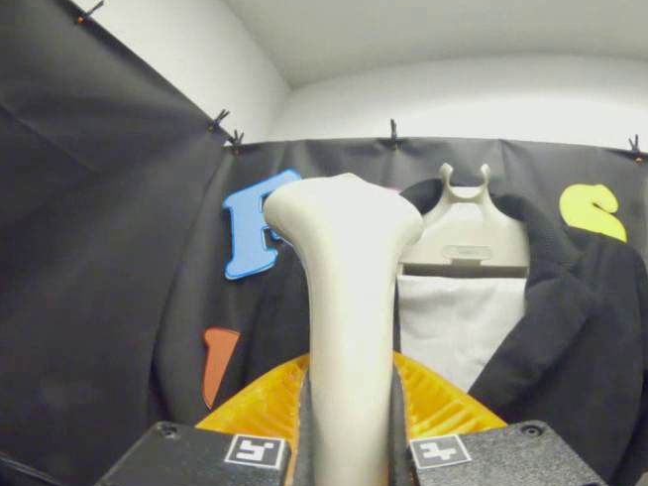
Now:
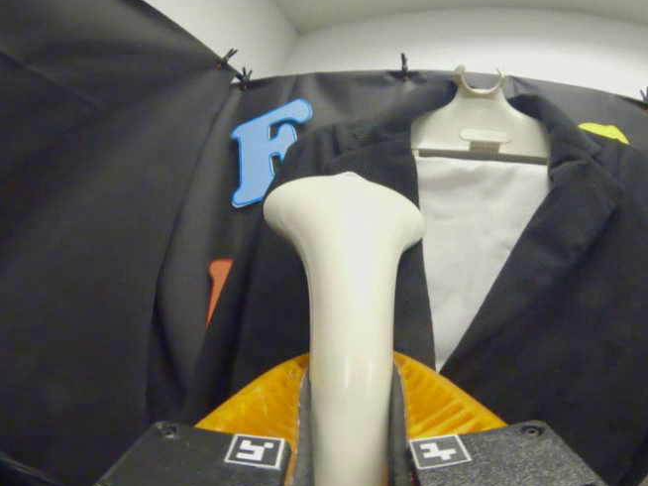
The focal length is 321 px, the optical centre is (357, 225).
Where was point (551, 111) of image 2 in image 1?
[533, 215]
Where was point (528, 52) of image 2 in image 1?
[517, 106]
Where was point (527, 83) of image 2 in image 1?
[516, 146]
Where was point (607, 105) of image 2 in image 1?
[595, 161]
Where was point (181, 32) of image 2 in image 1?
[175, 90]
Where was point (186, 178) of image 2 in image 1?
[180, 244]
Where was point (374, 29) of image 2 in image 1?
[365, 85]
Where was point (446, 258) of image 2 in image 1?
hidden
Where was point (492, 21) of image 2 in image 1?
[481, 74]
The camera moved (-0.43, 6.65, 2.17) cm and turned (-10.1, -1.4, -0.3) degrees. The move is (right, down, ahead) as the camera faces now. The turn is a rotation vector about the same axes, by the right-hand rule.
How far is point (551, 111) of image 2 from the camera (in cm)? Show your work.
Same point in image 1: (533, 215)
Lens distortion: too large to triangulate
Estimated depth ≈ 25.0 cm
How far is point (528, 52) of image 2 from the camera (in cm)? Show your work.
Same point in image 1: (517, 106)
Lens distortion: too large to triangulate
Estimated depth ≈ 103.4 cm
